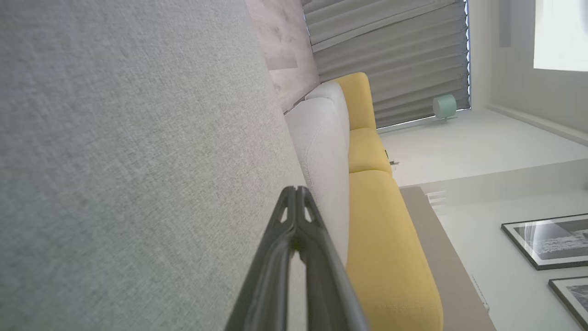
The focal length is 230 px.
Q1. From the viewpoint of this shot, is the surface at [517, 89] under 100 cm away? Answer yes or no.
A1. No

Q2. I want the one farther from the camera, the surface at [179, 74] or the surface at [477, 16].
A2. surface at [477, 16]

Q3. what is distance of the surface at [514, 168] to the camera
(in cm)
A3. 170

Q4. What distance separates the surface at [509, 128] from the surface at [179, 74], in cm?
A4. 327

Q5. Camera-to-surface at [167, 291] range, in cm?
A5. 13

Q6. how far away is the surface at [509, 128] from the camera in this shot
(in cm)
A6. 233

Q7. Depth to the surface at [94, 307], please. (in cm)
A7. 10

